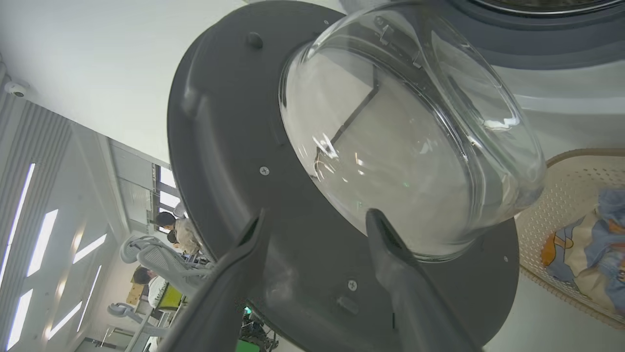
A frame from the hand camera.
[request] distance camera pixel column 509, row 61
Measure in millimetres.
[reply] It's roughly 336 mm from the lens.
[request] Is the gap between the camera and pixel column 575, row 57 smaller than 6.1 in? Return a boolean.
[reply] False
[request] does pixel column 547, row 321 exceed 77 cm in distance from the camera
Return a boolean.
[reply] False
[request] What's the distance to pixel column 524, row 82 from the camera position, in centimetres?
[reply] 36.4 cm, roughly.
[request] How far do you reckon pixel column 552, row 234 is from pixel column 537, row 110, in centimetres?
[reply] Straight line: 24.1 cm.
